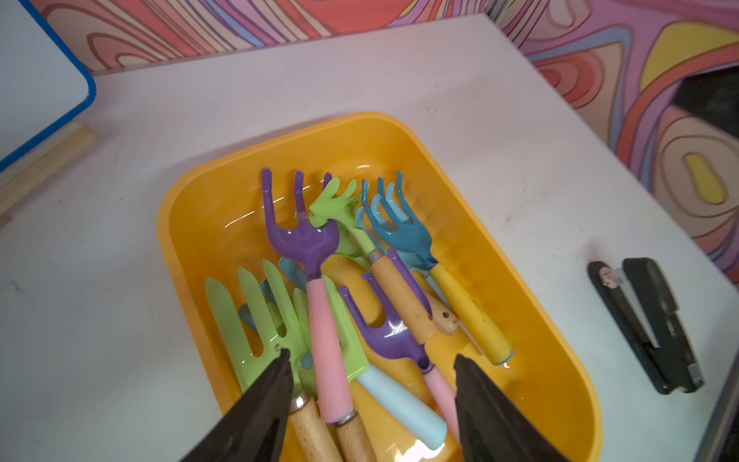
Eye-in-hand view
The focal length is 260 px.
Query: Tell me whether the jaws would still fall short of the pink handle at 332,384 once pushed 30 millimeters along their axis. Answer yes or no.
Result: Yes
Query: how to center the jaws on the pink handle at 332,384? left or right, up or down, how much
Answer in a sentence.
Result: Slide 29 millimeters left and 105 millimeters down.
